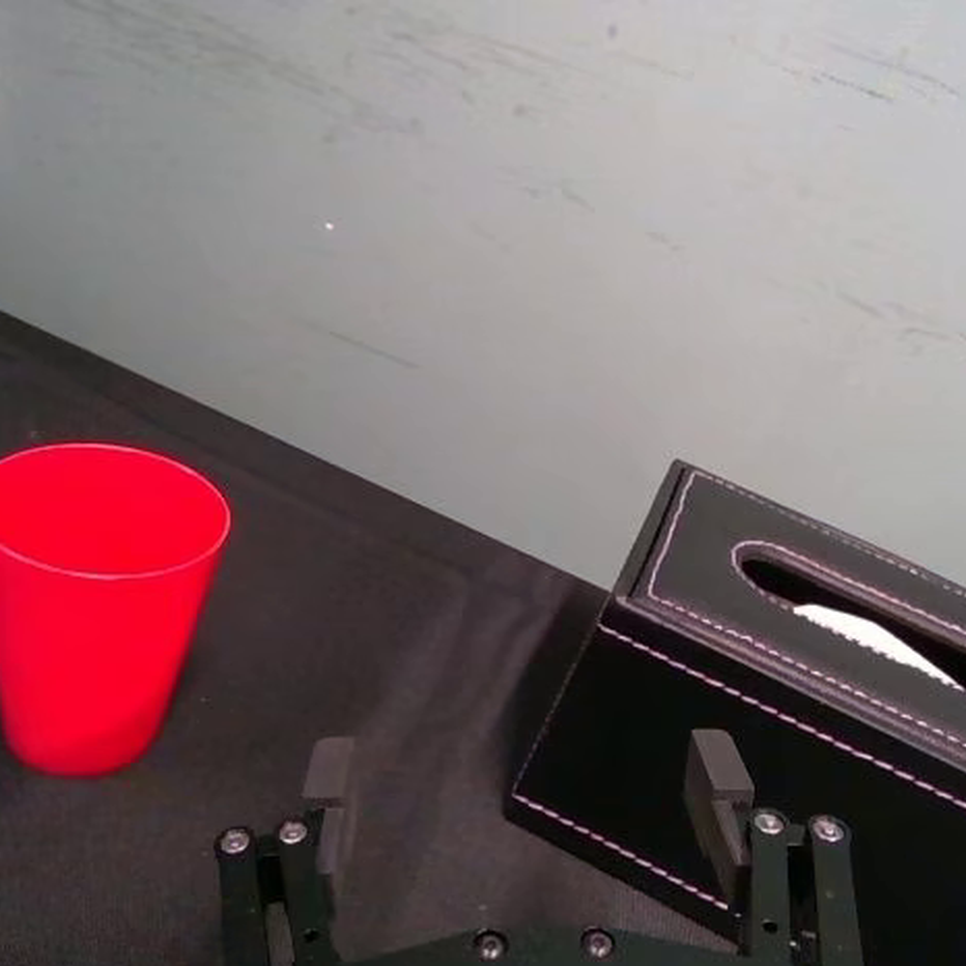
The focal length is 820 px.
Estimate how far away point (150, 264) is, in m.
0.759
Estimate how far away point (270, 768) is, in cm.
26.2
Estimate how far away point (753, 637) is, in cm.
23.1
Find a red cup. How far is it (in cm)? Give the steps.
Position in the image: (100, 537)
Endpoints: (87, 444), (137, 755)
Size in the image = sqrt((137 - 87)^2 + (755 - 444)^2) = 315 px
Physical size ≈ 9.3 cm
Depth = focal length * physical size / size in the image = 820 * 9.3 / 315 = 24.2 cm
